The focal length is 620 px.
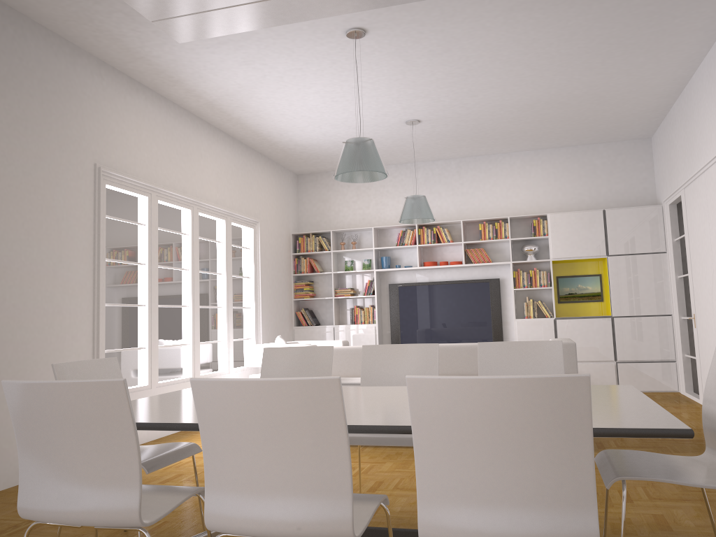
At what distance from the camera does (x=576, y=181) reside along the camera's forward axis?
9.02 meters

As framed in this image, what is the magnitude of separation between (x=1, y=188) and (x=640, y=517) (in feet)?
15.1

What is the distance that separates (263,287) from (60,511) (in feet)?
21.9

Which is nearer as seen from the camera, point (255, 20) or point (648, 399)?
point (648, 399)

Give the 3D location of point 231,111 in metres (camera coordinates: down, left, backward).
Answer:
(-1.64, 1.45, -7.07)

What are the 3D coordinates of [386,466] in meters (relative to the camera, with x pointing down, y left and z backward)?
(1.56, -0.21, -4.59)

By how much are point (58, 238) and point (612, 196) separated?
7227 mm

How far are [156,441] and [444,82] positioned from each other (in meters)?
4.57

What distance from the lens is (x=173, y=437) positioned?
6104 millimetres

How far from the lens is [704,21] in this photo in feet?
17.3

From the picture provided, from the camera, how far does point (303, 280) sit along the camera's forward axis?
995cm

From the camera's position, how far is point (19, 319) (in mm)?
4529

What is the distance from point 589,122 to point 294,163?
4244 mm

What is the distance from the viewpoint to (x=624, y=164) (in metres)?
8.86

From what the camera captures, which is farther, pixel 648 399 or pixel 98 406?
pixel 648 399

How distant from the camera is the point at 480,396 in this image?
5.27 ft

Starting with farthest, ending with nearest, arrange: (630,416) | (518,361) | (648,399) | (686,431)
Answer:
(518,361) → (648,399) → (630,416) → (686,431)

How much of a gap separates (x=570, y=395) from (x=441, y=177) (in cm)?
819

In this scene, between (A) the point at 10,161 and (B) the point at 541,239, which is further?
(B) the point at 541,239

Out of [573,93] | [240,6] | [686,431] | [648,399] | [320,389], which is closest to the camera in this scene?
[320,389]

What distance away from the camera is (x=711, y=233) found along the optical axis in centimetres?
620

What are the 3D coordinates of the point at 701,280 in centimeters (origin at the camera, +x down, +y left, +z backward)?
(26, -369, -666)

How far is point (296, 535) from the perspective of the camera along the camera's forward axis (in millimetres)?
1783
